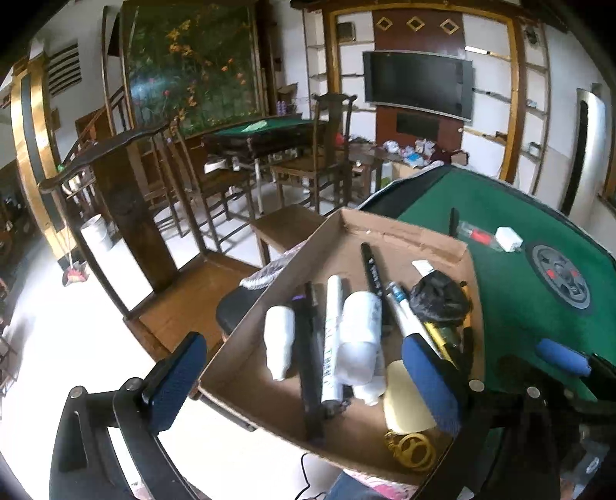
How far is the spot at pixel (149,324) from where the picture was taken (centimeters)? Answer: 57.5 cm or so.
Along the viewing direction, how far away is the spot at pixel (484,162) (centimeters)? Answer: Roughly 178.4 cm.
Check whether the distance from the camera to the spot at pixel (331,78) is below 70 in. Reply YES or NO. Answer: NO.
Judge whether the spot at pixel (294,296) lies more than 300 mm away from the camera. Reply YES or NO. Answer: NO.
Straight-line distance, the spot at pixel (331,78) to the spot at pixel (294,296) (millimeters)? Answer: roughly 3235 mm
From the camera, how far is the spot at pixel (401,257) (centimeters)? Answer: About 30.0 cm from the camera.
